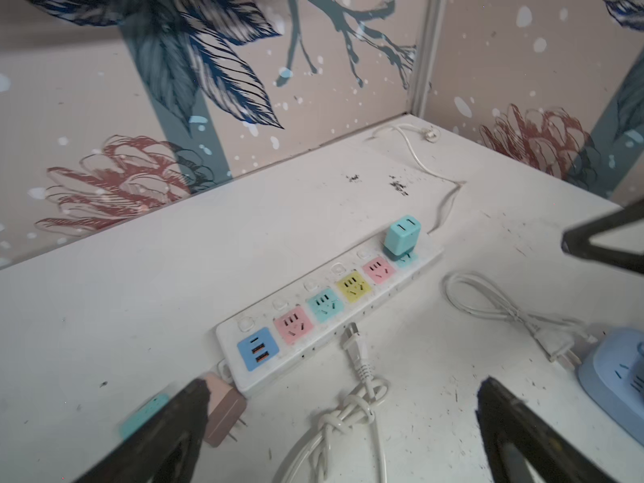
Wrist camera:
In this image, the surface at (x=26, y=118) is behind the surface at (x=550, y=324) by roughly 8 centimetres.
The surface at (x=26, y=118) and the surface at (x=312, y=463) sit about 54 centimetres from each other.
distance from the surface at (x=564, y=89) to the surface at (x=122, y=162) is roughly 83 centimetres
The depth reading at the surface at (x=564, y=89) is 50 centimetres.
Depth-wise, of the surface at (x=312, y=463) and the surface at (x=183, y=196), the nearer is the surface at (x=312, y=463).
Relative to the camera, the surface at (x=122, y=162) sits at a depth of 48 centimetres.
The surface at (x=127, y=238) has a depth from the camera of 46 centimetres.
